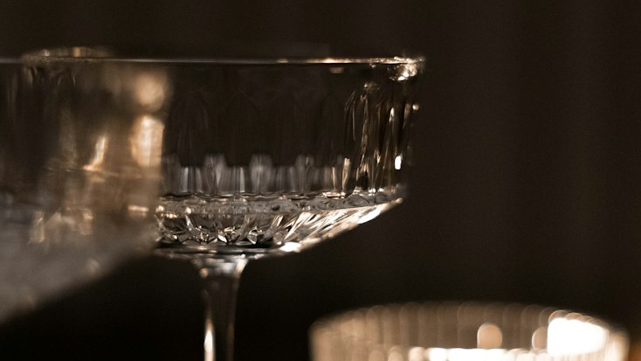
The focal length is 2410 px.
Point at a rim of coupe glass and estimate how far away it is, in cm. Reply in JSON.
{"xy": [222, 59], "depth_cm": 60.9}
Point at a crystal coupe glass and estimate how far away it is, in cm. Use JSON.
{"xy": [228, 219], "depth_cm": 62.3}
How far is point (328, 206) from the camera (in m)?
0.626
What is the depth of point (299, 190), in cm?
62.2
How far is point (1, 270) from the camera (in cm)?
52.6
